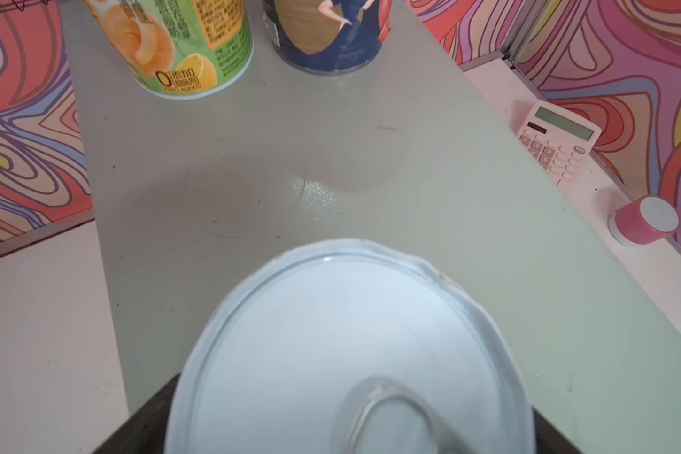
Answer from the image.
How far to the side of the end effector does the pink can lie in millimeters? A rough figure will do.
3 mm right
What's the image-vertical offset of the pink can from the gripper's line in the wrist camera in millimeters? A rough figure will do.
21 mm up
